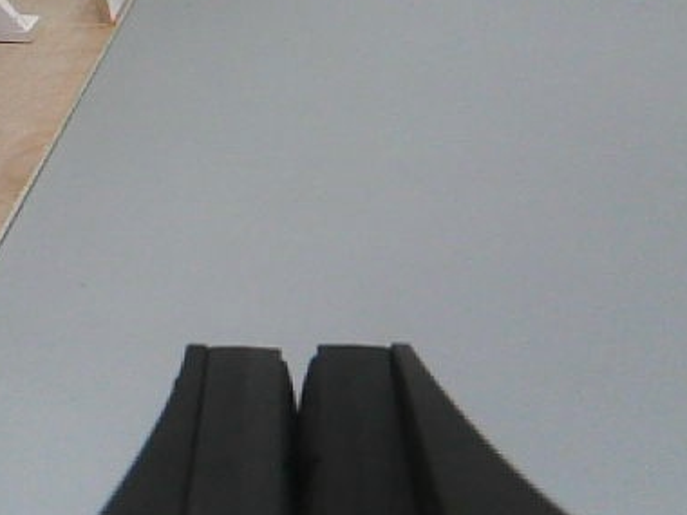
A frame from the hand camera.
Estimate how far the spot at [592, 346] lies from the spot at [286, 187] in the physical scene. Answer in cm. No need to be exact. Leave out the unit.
60
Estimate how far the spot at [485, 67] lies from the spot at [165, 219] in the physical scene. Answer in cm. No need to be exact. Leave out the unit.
83
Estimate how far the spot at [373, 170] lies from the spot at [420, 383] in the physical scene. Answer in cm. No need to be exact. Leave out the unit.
156
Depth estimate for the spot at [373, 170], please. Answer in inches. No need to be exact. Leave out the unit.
66
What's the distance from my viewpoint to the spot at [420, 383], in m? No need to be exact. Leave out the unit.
0.13
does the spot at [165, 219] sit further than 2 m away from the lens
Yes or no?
No.
